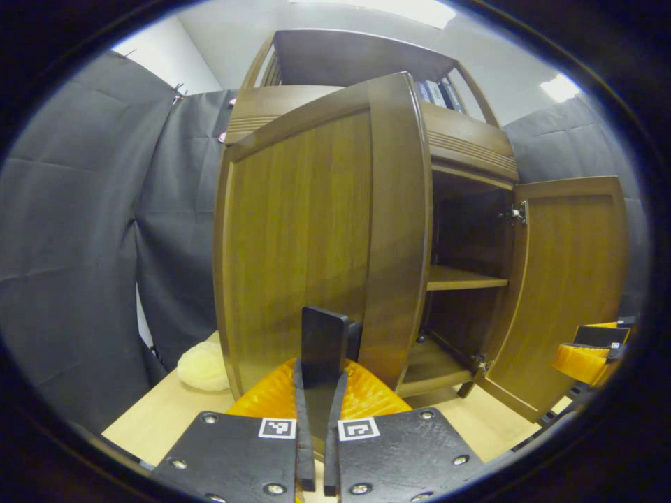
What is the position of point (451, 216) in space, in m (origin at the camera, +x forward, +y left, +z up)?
(0.657, -0.381, 0.131)

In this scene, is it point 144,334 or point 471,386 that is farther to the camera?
point 144,334

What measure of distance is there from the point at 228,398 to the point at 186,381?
0.411 feet

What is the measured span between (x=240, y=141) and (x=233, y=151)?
2.0 centimetres

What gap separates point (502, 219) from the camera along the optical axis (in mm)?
414

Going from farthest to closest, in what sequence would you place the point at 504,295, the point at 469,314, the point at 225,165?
1. the point at 469,314
2. the point at 504,295
3. the point at 225,165

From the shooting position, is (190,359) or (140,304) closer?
(190,359)

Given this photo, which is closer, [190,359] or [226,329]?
[226,329]

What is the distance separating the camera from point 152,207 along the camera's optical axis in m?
0.705

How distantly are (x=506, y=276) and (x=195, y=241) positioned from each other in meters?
1.035

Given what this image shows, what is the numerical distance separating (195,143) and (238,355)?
104.2cm

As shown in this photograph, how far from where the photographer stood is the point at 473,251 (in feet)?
1.765

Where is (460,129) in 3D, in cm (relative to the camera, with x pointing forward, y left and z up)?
(33.8, -26.1, 27.9)

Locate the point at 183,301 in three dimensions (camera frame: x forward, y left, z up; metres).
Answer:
(0.772, 0.643, -0.243)

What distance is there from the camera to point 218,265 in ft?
0.979

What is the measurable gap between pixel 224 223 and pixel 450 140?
42.9 centimetres

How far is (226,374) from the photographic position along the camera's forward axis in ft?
1.442

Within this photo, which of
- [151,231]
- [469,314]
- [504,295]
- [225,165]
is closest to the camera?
[225,165]

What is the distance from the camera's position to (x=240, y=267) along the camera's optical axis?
27.3cm

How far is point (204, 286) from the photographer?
79.5cm

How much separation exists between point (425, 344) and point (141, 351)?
3.710ft

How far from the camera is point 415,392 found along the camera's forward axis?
40.1 cm

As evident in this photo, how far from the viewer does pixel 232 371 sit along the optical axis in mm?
318
